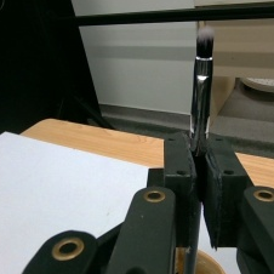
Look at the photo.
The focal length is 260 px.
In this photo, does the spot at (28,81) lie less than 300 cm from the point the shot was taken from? Yes.
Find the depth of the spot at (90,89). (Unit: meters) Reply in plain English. The spot at (90,89) has a depth from the camera of 1.507 m.
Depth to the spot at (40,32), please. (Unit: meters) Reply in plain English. From the viewpoint of this photo, the spot at (40,32) is 1.343 m away.
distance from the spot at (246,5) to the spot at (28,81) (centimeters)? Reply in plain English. The 3D distance between the spot at (246,5) and the spot at (28,81) comes to 107.2 cm.
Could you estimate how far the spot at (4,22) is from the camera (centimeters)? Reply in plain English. The spot at (4,22) lies at roughly 126.1 cm from the camera.
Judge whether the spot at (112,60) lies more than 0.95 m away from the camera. Yes.
